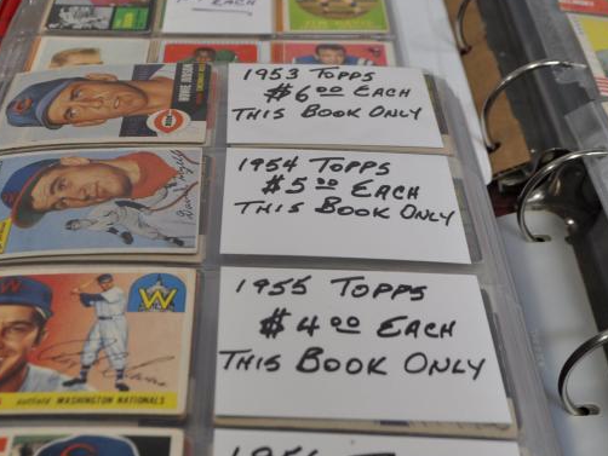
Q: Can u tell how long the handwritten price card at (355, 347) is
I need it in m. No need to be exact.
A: 0.09 meters
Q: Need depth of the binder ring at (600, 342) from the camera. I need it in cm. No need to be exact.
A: 28 centimeters
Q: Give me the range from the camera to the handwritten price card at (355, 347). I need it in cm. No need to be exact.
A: 26 centimeters
